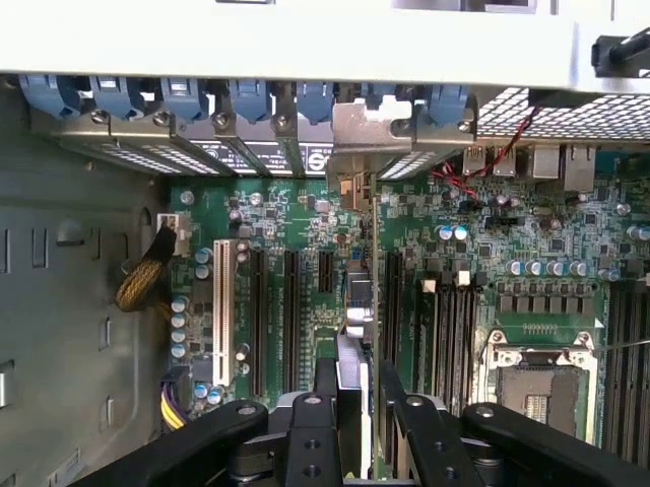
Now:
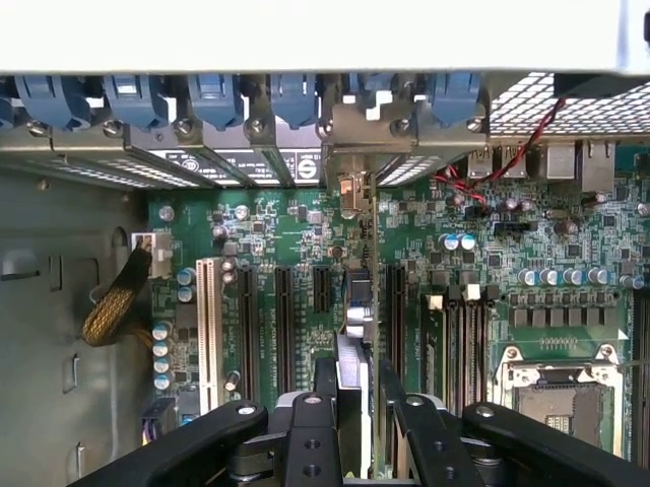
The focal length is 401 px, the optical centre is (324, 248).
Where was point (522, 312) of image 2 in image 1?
[508, 299]
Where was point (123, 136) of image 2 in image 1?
[169, 125]
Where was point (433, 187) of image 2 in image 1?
[430, 182]
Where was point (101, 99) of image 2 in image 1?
[152, 94]
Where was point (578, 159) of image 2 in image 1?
[562, 161]
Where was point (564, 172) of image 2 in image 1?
[549, 173]
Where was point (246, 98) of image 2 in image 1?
[273, 97]
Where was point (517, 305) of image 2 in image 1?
[504, 293]
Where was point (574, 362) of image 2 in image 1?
[553, 347]
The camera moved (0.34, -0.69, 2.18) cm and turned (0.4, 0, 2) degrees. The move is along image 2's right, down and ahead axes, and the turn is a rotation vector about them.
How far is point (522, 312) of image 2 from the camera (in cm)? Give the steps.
Match in image 1: (508, 299)
Lens distortion: small
With the camera's turn undone = (508, 299) rotated by (-0.4, 0, -2) degrees = (510, 295)
Disparity in y = 295 - 312 = -17 px
Pixels from centre = 295 - 248 = 47 px
Depth = (focal length × move down - pixels from centre × move ahead) / disparity = (401 × (-0.69) - 47 × 2.18) / (-17) = (-276.69 - 102.46) / (-17) = -379.15 / (-17) = 22.3 cm
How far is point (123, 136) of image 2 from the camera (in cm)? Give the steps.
Match in image 1: (169, 125)
Lens distortion: small
With the camera's turn undone = (169, 125) rotated by (-0.4, 0, -2) degrees = (165, 134)
Disparity in x = 165 - 123 = 42 px
Pixels from centre = 165 - 324 = -159 px
Depth = (focal length × move right - pixels from centre × move ahead) / disparity = (401 × 0.34 - (-159) × 2.18) / 42 = (136.34 - (-346.62)) / 42 = 482.96 / 42 = 11.5 cm
